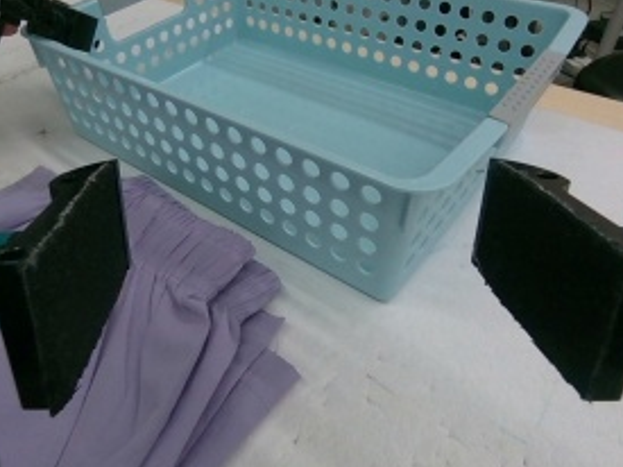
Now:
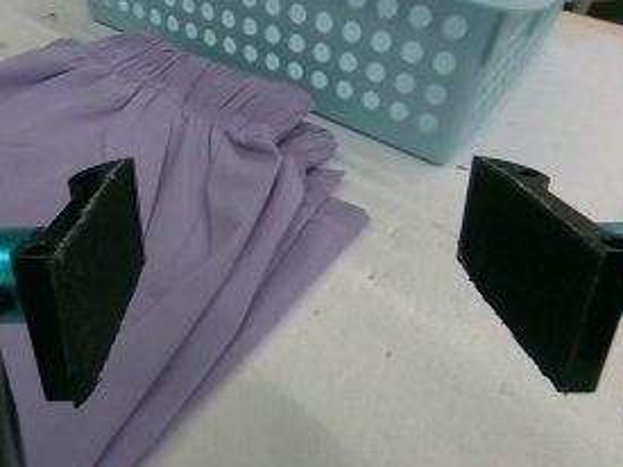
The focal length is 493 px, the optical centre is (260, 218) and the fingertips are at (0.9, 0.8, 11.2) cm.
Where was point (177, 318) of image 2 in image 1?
out of view
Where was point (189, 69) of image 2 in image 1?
[143, 211]
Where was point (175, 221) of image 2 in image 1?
[108, 391]
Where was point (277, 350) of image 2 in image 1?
out of view
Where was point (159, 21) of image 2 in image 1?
[129, 147]
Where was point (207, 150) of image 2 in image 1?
[148, 307]
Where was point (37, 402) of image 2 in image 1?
out of view
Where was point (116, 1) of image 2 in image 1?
[93, 125]
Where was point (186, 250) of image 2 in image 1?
[116, 422]
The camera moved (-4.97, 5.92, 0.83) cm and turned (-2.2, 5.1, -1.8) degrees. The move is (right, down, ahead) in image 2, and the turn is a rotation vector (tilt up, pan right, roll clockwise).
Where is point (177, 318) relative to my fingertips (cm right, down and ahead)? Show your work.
In image 1: out of view, so can't triangulate
Estimated depth ≈ 16.4 cm
Right of the camera = (x - centre x) * depth / focal length = (177 - 260) * 16.4 / 493 = -2.8 cm
Down from the camera = (y - centre y) * depth / focal length = (318 - 218) * 16.4 / 493 = 3.3 cm
From the fingertips = (right, down, depth) - fingertips = (-2.8, 3.3, 16.4) - (0.9, 0.8, 11.2) = (-3.7, 2.5, 5.2) cm
Between the fingers? no
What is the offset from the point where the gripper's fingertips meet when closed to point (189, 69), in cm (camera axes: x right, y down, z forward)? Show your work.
In image 1: (143, 211)
Lens distortion: small
Corrected for the turn = (143, 211) rotated by (2.2, -5.1, 1.8) degrees = (96, 187)
Parallax in y = 187 - 69 = 118 px
Pixels from centre = 187 - 218 = -31 px
Depth = (focal length * move down - pixels from centre * move ahead) / parallax = (493 * 5.92 - (-31) * 0.83) / 118 = (2918.56 - (-25.73)) / 118 = 2944.29 / 118 = 25.0 cm
Right of the camera = (x - centre x) * depth / focal length = (189 - 260) * 25.0 / 493 = -3.6 cm
Down from the camera = (y - centre y) * depth / focal length = (69 - 218) * 25.0 / 493 = -7.6 cm
From the fingertips = (right, down, depth) - fingertips = (-3.6, -7.6, 25.0) - (0.9, 0.8, 11.2) = (-4.5, -8.4, 13.8) cm
Between the fingers? no
